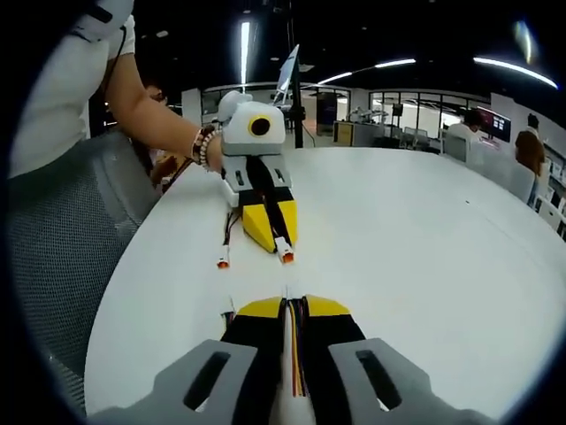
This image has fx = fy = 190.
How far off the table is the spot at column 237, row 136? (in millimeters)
99
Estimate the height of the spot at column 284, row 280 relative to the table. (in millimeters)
0
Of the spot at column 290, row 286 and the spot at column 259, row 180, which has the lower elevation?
spot at column 290, row 286
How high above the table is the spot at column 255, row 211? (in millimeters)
32
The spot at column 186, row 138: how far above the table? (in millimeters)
102
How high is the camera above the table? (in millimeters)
119
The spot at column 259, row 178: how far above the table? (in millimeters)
41
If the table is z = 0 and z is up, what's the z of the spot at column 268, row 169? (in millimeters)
55
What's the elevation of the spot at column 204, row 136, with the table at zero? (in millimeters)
101
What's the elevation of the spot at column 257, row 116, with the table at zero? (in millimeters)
121
